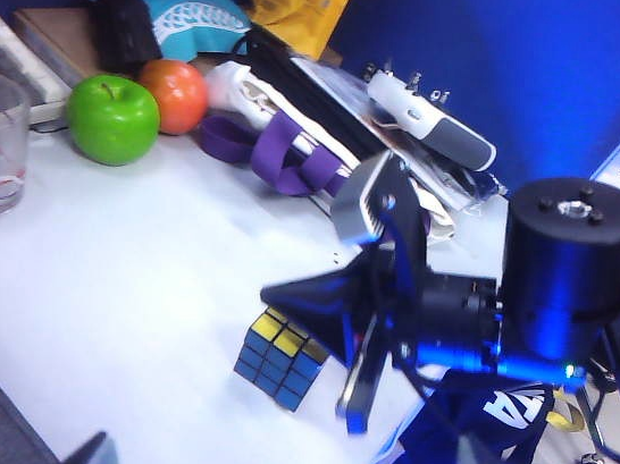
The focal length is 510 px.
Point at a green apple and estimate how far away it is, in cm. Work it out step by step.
Location: (114, 118)
Endpoints: (113, 76), (113, 165)
Size in pixels = 165 - 76 = 89 px
Real size: about 8.2 cm
Distance = focal length * real size / size in pixels = 510 * 8.2 / 89 = 47.0 cm
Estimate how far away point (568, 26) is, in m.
0.654
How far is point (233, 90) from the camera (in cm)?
55.0
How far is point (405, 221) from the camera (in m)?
0.286
